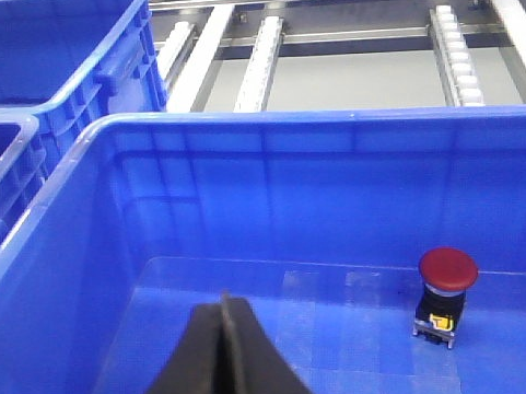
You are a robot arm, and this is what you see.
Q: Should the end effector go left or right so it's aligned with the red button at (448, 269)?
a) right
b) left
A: a
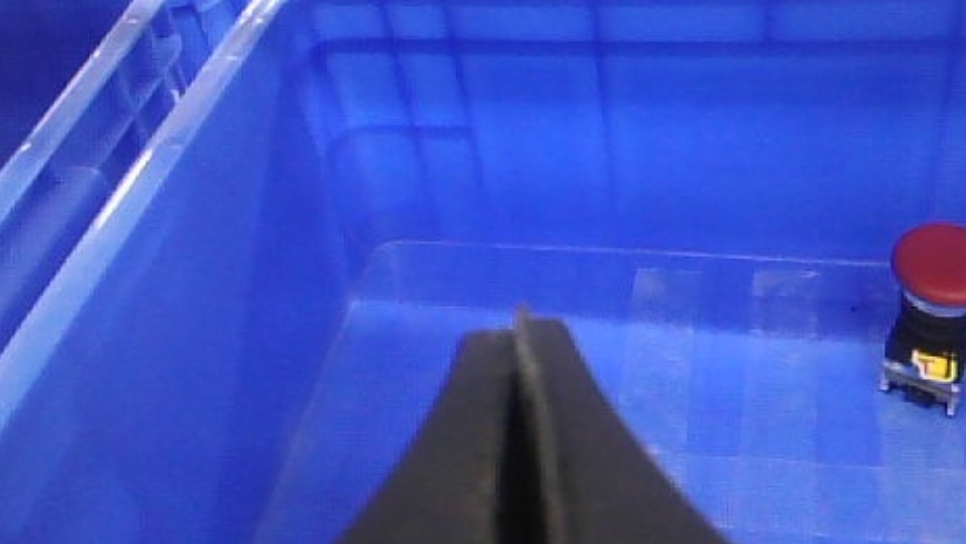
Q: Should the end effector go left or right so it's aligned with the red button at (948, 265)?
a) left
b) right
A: b
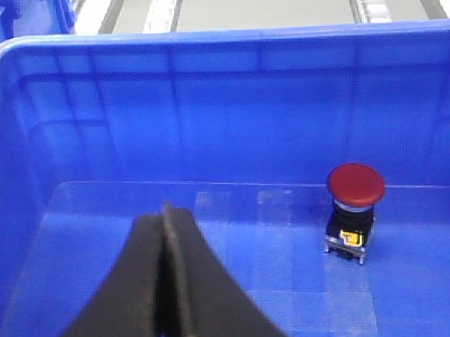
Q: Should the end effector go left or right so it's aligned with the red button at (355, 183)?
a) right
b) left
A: a
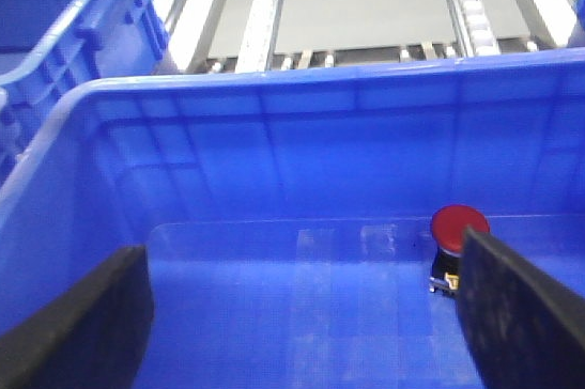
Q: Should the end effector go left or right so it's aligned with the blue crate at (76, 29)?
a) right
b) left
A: b
